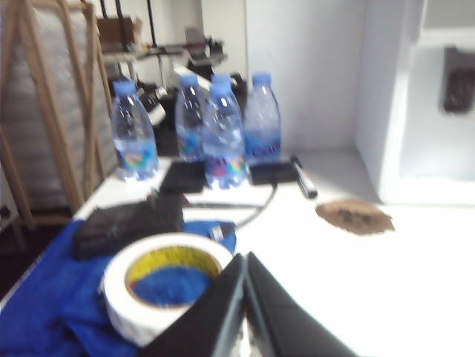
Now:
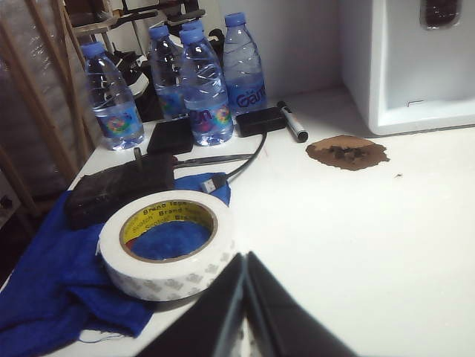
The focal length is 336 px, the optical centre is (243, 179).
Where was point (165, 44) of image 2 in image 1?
[193, 91]
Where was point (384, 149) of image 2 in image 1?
[391, 218]
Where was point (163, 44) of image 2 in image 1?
[191, 91]
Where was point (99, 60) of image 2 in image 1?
[129, 99]
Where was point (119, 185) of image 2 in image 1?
[130, 221]
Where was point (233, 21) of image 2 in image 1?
[259, 79]
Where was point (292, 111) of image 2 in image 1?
[303, 166]
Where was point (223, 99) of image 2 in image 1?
[239, 148]
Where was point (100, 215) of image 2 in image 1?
[107, 249]
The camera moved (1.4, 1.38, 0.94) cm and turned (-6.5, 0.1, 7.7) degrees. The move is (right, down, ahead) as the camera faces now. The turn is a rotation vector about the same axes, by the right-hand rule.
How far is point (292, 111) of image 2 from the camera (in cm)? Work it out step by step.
Match in image 1: (303, 166)
Lens distortion: small
With the camera's turn undone = (303, 166) rotated by (6.5, -0.1, -7.7) degrees = (298, 120)
Disparity in y = 120 - 111 = 9 px, too small to triangulate
Depth ~ 57.4 cm
